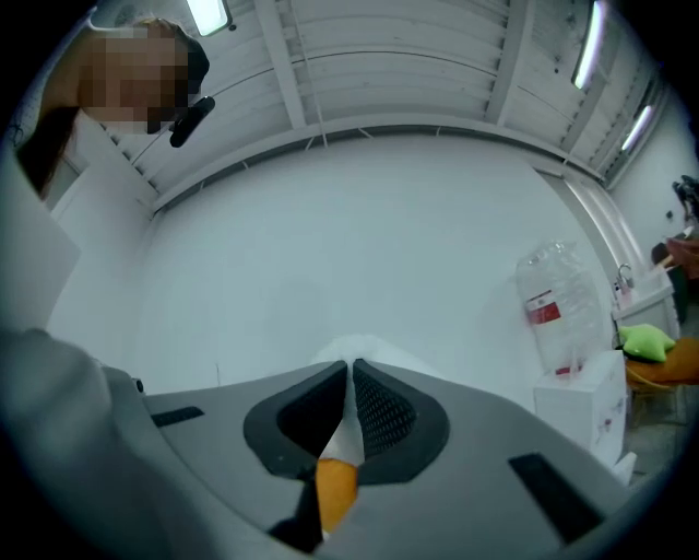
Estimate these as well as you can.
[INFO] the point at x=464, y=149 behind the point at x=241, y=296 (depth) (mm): 365
